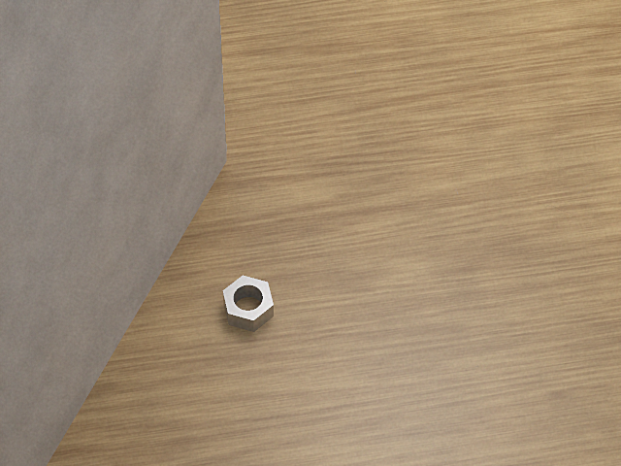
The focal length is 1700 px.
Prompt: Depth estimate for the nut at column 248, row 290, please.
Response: around 119.2 centimeters

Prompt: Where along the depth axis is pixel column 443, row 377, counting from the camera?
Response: around 116.8 centimeters

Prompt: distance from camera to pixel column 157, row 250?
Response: around 118.3 centimeters

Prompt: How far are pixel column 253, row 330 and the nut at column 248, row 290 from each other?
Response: around 2.9 centimeters

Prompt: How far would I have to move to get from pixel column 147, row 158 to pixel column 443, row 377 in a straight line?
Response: around 25.8 centimeters

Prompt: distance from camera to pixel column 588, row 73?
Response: around 130.8 centimeters

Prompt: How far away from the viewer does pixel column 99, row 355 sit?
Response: around 114.8 centimeters

